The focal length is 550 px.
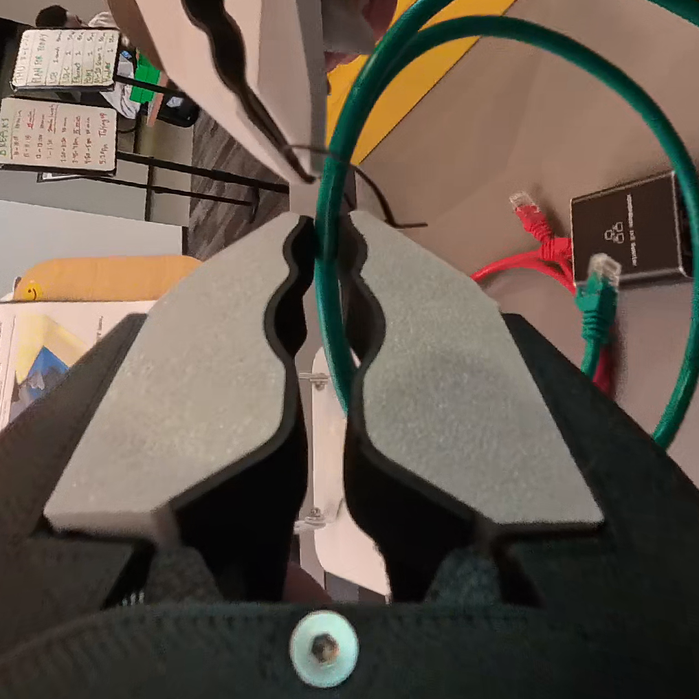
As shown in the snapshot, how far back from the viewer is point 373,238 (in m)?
0.111

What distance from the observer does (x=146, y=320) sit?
91mm

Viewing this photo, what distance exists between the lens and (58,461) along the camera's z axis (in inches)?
2.80

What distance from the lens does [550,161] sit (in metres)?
0.348

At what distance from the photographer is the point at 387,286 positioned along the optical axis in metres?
0.099

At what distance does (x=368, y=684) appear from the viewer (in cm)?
5.2

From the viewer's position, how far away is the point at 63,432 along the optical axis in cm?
7.4

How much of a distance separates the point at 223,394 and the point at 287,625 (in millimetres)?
34

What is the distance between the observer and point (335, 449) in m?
0.576

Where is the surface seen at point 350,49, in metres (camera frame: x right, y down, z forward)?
(0.000, -0.093, 0.159)

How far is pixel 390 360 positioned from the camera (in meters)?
0.086

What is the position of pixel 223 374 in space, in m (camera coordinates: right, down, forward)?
(-0.019, 0.003, 0.083)

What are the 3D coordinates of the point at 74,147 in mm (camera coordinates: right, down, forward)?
(-813, -602, 1529)
